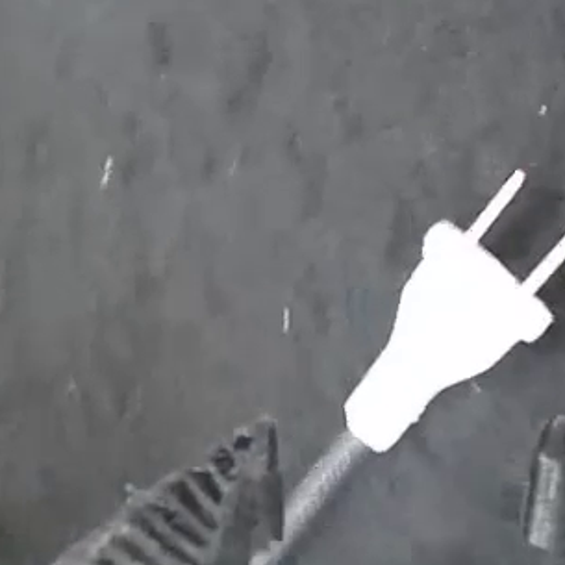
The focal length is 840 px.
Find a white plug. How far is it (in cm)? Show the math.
Location: (465, 310)
Opposite edges: (419, 266), (492, 364)
Apparent size = √((492 − 419)² + (364 − 266)²) = 122 px
True size ≈ 2.2 cm
Depth = focal length × true size ÷ apparent size = 840 × 2.2 ÷ 122 = 15.1 cm
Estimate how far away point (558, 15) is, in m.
0.139
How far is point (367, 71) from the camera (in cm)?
14.9
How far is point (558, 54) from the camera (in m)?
0.140
